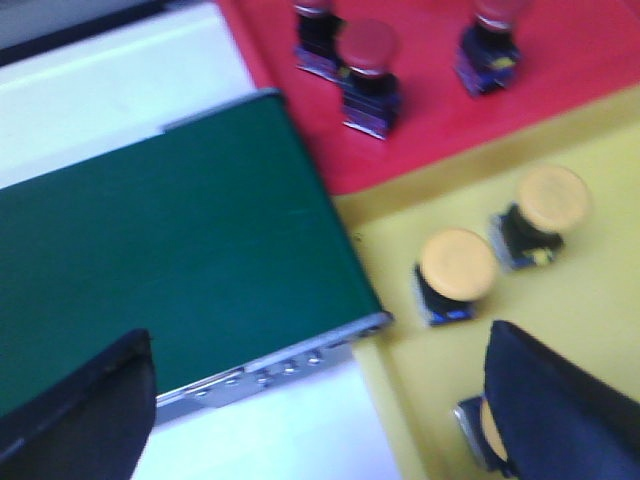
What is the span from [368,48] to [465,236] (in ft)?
0.435

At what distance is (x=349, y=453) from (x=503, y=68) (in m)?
0.276

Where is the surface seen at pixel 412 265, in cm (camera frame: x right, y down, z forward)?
(6.4, 2.5, 32.9)

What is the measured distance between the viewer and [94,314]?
0.857 ft

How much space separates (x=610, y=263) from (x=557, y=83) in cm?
14.3

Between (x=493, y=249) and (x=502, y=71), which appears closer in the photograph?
(x=493, y=249)

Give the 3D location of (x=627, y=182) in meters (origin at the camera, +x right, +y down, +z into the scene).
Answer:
(0.215, -0.032, 0.343)

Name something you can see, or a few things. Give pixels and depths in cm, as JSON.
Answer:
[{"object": "yellow tray", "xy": [599, 290], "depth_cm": 31.6}, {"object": "red tray", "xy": [580, 69], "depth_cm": 37.9}]

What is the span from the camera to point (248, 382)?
265 millimetres

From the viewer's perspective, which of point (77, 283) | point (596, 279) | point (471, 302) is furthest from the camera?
point (596, 279)

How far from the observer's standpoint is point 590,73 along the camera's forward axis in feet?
1.234

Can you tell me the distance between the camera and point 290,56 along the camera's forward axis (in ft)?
1.334

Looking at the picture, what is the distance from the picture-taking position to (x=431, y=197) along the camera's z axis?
13.54 inches

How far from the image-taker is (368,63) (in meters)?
0.302

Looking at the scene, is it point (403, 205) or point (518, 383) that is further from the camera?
point (403, 205)

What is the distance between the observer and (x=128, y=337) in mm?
108

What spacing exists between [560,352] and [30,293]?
0.307 metres

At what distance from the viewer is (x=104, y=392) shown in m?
0.089
